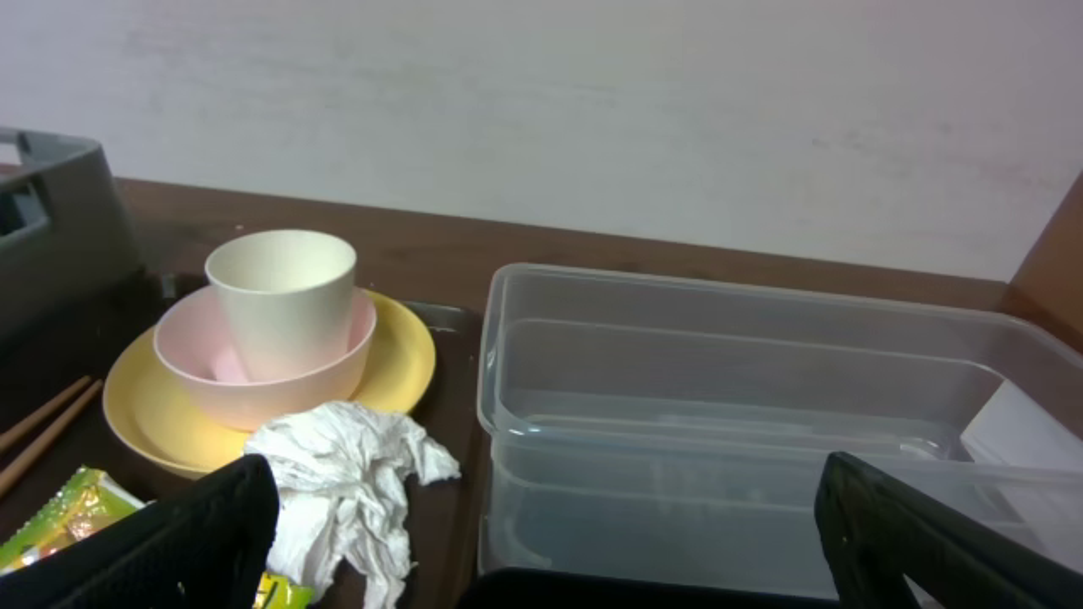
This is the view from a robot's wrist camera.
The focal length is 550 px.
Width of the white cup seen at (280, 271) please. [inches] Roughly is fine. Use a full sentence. The width across the white cup seen at (280, 271) works out to 3 inches.
